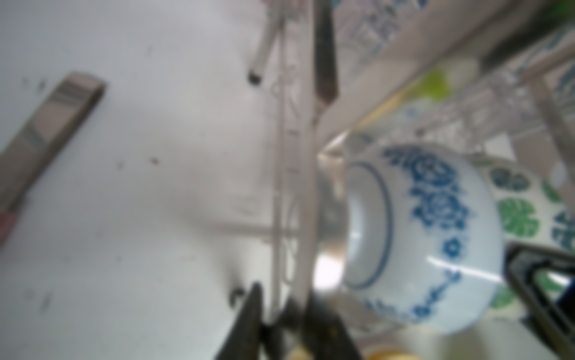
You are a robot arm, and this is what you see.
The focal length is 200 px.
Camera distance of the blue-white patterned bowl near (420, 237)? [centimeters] 9.5cm
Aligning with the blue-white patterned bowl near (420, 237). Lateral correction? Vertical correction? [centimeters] Right by 6.4cm, up by 2.1cm
